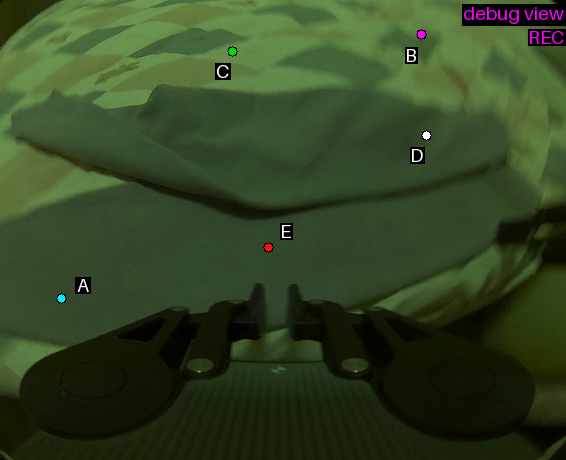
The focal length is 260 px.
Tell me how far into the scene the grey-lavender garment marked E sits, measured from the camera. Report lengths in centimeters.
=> 21.5
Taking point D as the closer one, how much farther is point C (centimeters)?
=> 9.2
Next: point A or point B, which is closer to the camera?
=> point A
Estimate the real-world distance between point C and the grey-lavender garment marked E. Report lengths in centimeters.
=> 35.9
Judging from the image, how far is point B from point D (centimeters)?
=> 42.0
